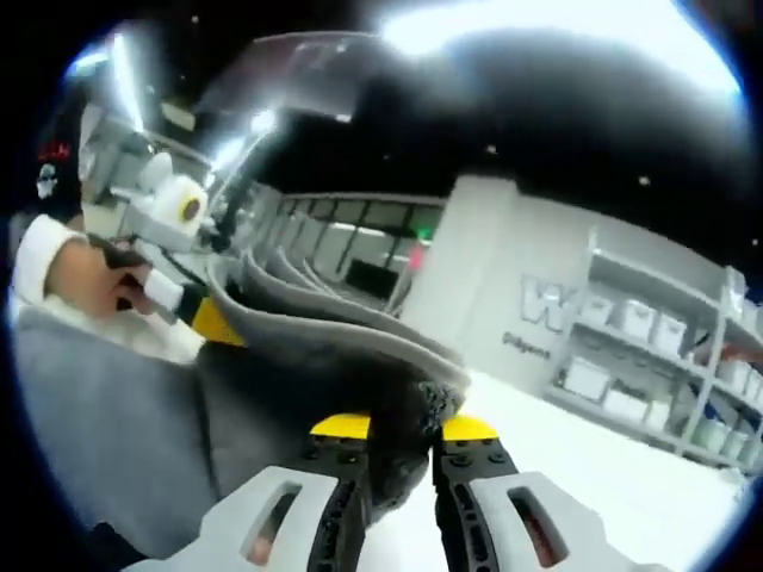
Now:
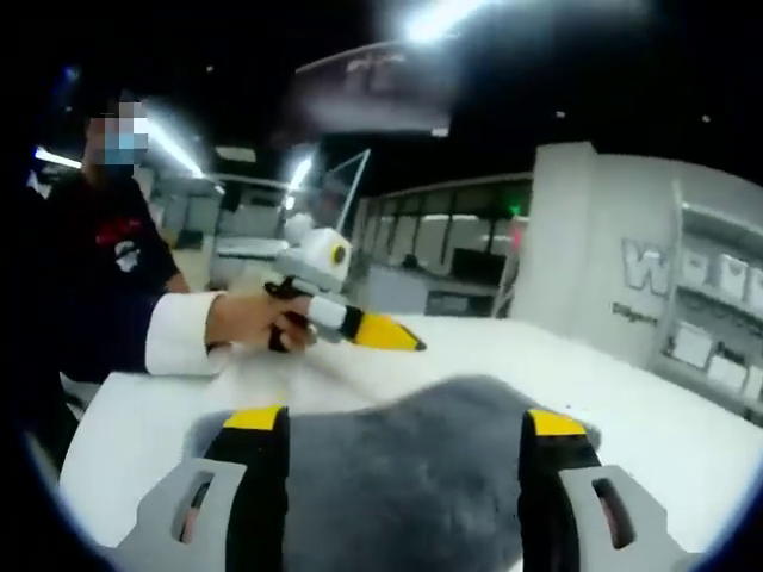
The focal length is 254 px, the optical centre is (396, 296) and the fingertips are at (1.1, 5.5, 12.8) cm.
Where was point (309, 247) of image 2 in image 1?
[160, 196]
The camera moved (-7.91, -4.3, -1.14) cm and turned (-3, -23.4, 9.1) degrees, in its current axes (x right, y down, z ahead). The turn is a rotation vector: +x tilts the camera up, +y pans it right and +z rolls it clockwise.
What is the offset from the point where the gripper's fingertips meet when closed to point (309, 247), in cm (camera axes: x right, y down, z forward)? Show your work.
Same point in image 1: (160, 196)
Lens distortion: too large to triangulate
Estimated depth ≈ 25.4 cm
Right of the camera ≈ -9.3 cm
Down from the camera ≈ -5.2 cm
From the fingertips = (right, down, depth) - fingertips = (-9.3, -5.2, 25.4) - (1.1, 5.5, 12.8) = (-10.4, -10.7, 12.6) cm
If I closed now, would that point be between the fingertips? no
